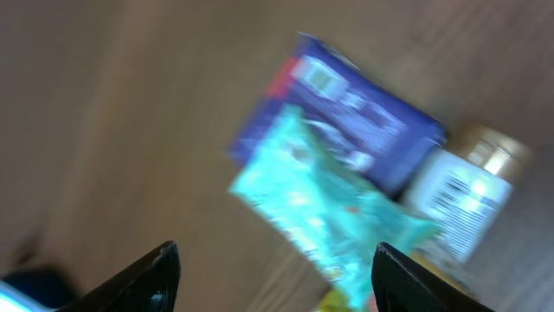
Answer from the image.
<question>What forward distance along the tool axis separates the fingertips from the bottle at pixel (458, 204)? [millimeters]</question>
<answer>88 millimeters</answer>
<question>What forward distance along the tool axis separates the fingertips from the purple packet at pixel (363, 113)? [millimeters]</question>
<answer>126 millimeters</answer>
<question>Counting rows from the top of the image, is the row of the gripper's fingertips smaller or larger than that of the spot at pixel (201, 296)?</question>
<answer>Smaller</answer>
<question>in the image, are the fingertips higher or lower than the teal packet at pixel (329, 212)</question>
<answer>Lower</answer>
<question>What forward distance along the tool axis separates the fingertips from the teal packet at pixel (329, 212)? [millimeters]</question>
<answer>98 millimeters</answer>
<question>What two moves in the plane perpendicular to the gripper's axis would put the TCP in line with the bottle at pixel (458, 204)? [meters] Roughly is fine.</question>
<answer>0.13 meters to the right, then 0.04 meters down</answer>
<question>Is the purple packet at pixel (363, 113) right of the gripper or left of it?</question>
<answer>Right</answer>
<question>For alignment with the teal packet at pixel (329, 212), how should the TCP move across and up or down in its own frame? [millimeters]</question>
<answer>40 millimeters to the right, then 53 millimeters down</answer>
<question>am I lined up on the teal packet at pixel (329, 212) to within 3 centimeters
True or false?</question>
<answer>False</answer>
